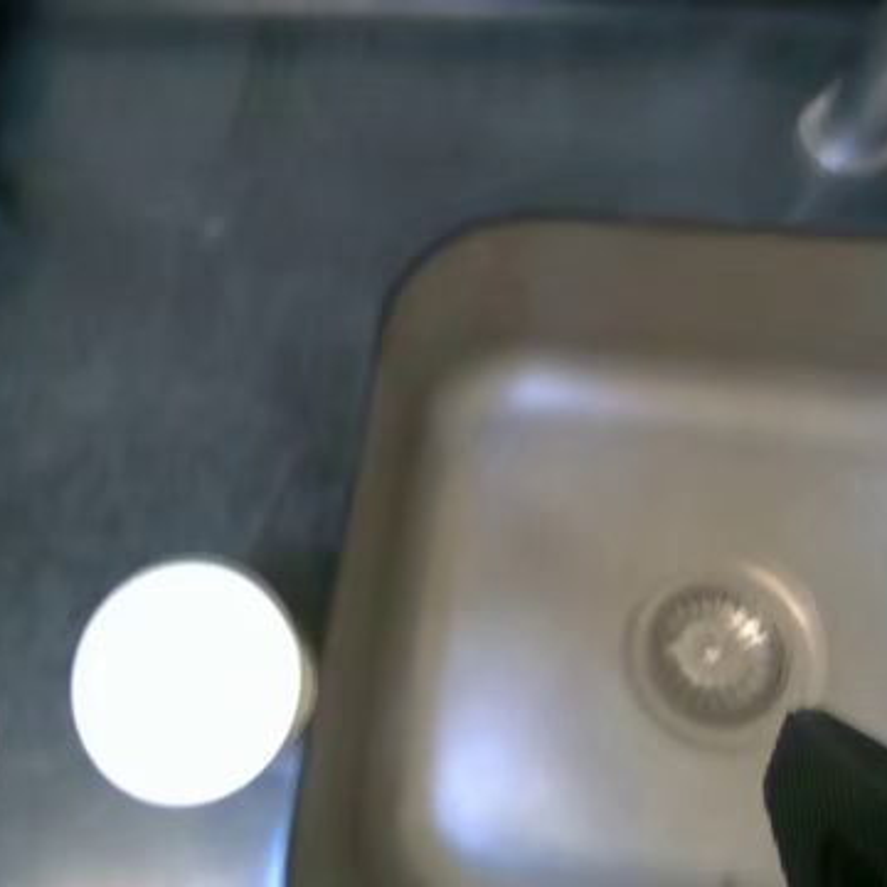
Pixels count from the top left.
The white cup @ 188,683 is approximately 7.4 centimetres in width.
Between the white cup @ 188,683 and the sink @ 580,469, the one lying at greater depth is the sink.
